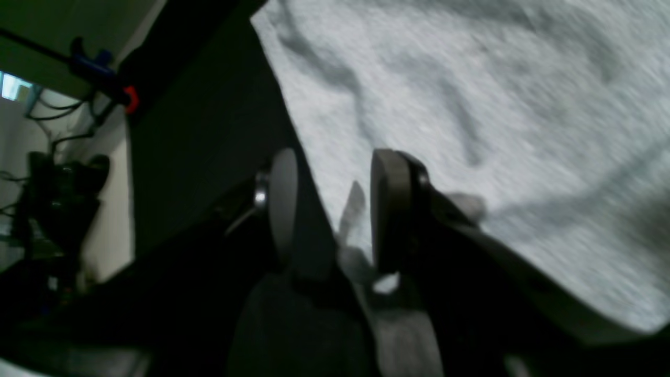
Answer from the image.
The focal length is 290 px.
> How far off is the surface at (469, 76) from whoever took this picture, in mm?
171 mm or so.
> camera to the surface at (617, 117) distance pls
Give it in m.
Roughly 0.126 m from the viewpoint.
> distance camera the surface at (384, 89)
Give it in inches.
The depth is 8.0 in.
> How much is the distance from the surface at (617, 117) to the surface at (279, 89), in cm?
Around 24.4 cm, point to point.
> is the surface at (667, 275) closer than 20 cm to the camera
yep
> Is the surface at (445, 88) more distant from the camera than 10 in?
nope
